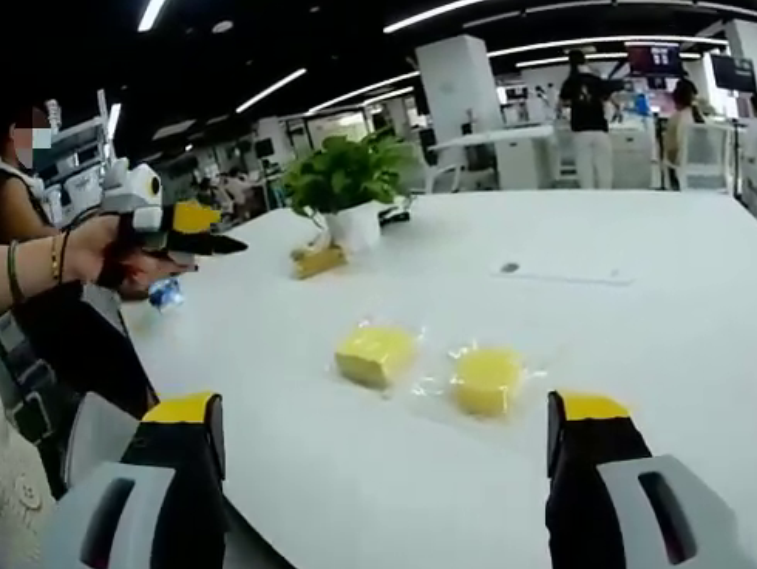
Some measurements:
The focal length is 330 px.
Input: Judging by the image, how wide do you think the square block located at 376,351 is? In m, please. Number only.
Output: 0.104
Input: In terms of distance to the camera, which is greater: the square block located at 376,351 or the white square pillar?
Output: white square pillar
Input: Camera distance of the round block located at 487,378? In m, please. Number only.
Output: 0.330
